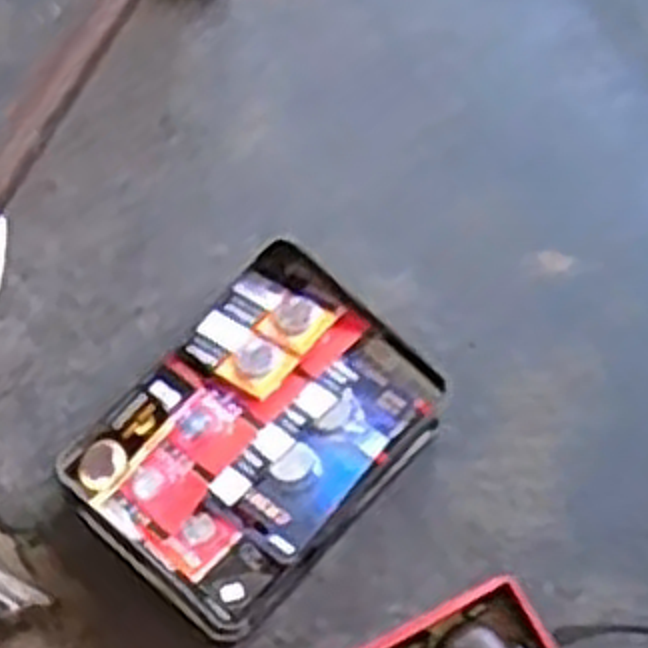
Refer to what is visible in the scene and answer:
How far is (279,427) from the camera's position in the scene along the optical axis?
1.910ft

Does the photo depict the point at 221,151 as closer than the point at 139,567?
No

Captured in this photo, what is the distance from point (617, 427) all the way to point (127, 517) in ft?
0.804

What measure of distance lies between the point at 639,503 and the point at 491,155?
19.4 cm

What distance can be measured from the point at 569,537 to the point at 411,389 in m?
0.107

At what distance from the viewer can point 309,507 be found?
57.1 centimetres

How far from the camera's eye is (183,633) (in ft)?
1.953

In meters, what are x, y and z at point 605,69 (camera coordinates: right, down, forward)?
(0.148, -0.134, 0.705)

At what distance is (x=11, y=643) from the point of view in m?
0.589

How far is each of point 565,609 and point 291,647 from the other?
131mm

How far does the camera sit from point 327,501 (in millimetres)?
572

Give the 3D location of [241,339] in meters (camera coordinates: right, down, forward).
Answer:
(-0.039, 0.008, 0.597)

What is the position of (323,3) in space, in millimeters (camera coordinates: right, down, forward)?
(-1, -166, 690)

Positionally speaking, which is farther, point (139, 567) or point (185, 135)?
point (185, 135)

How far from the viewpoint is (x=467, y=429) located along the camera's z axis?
637mm

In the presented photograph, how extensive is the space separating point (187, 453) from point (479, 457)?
14.7cm

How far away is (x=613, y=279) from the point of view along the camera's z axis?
0.666m

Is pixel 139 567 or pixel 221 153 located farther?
pixel 221 153

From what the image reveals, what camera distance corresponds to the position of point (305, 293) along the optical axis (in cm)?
61.6

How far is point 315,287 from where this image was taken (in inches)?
24.32

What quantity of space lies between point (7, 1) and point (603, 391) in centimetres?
36.3
